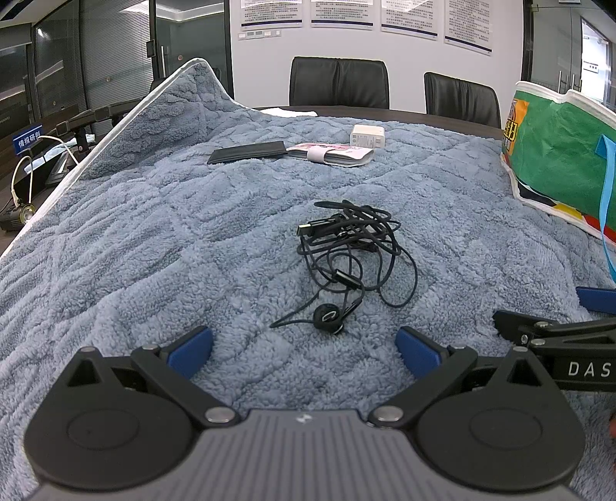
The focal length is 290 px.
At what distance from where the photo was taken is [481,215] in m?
0.223

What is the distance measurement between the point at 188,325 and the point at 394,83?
2.938 m

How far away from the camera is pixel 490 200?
0.830ft

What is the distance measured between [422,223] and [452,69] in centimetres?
303.4

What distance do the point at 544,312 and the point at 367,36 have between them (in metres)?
2.889

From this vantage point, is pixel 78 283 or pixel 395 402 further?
pixel 78 283

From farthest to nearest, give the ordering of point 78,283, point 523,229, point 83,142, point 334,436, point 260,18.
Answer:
point 260,18, point 83,142, point 523,229, point 78,283, point 334,436

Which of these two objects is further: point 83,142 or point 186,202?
point 83,142

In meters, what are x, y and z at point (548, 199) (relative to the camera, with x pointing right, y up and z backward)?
(0.263, 0.066, -0.225)

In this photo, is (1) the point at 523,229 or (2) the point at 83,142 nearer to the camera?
(1) the point at 523,229

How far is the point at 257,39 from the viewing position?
209.3 centimetres

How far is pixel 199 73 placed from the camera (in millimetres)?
415

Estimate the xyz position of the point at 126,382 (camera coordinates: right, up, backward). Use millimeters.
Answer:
(-57, -39, -72)

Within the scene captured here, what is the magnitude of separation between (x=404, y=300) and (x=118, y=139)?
14.88 inches

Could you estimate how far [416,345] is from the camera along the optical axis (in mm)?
112

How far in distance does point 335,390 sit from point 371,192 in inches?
7.16

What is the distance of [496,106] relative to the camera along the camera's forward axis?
1.151 meters

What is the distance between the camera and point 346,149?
0.327m

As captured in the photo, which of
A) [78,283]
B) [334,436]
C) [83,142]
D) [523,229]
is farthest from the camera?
[83,142]

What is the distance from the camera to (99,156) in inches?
11.04

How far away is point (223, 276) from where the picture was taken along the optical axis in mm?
162

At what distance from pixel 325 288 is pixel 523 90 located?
379 mm

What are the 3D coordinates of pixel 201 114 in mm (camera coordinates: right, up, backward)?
(-173, 242, -413)
